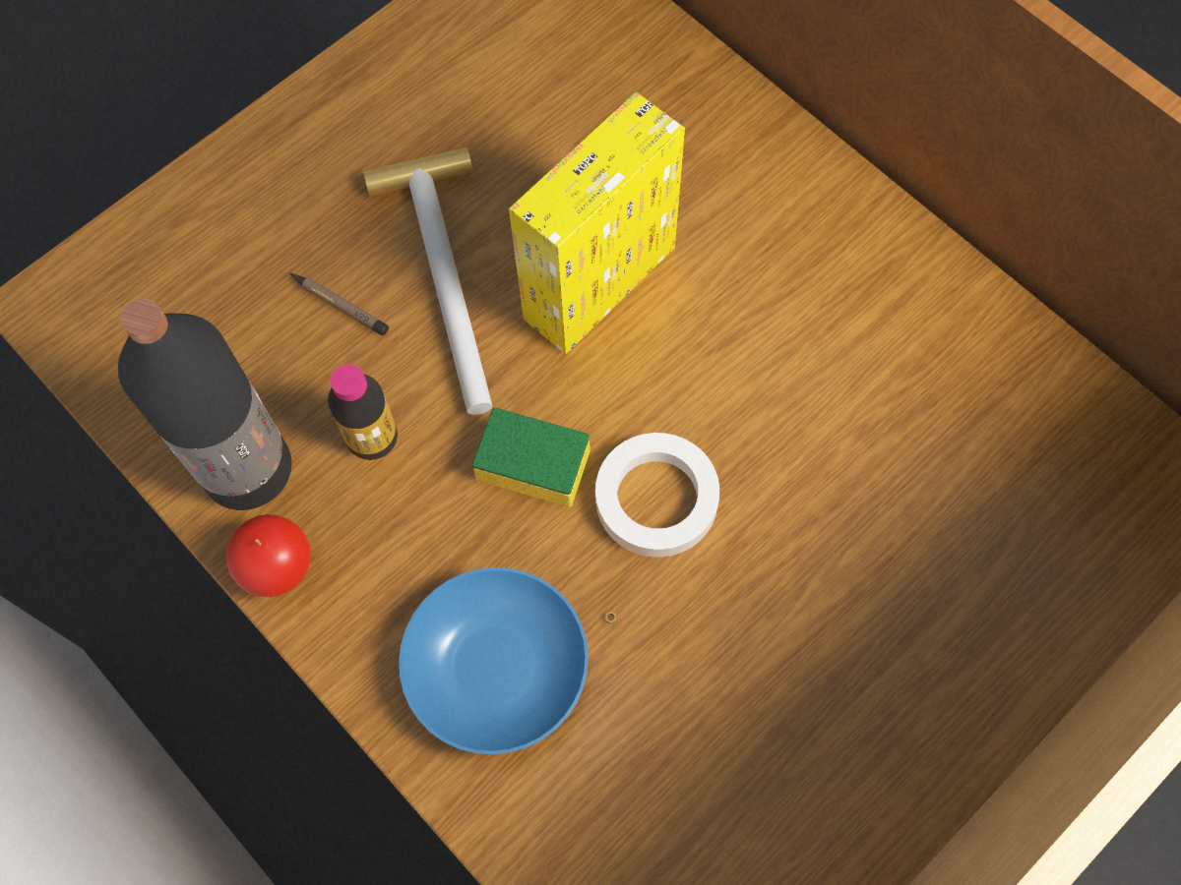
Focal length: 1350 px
Q: How far off is the bottle at (202, 405) from whoever took this picture? Tell me briefly.
A: The bottle at (202, 405) sits 1.07 meters from the camera.
Q: Say how far the spot at (476, 413) is from the box at (598, 221). Tell me briefly.
A: Measured in 3D, the distance from the spot at (476, 413) to the box at (598, 221) is 0.24 meters.
Q: What's the depth of the spot at (1119, 447) in this frame? Tell me briefly.
A: The spot at (1119, 447) is at a depth of 1.29 meters.
Q: Is the spot at (1135, 842) nearer the camera than the spot at (476, 413) is?
A: No.
